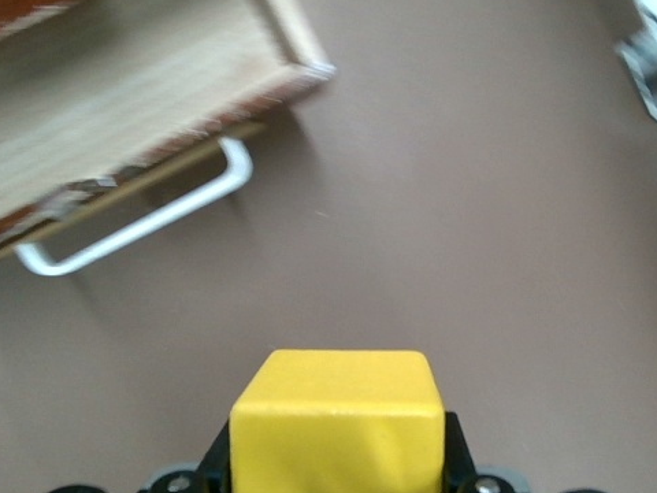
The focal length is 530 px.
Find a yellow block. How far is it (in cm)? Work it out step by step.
Position in the image: (340, 429)
Endpoints: (232, 462), (442, 462)
Apparent size = 442 − 232 = 210 px
Physical size ≈ 4.8 cm
Distance = focal length × physical size / apparent size = 530 × 4.8 / 210 = 12.1 cm
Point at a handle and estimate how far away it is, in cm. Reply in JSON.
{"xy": [32, 255], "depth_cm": 36.5}
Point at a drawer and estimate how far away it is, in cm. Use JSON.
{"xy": [84, 97], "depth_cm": 38.8}
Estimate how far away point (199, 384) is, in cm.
53.3
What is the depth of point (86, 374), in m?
0.519
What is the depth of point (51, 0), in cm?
30.4
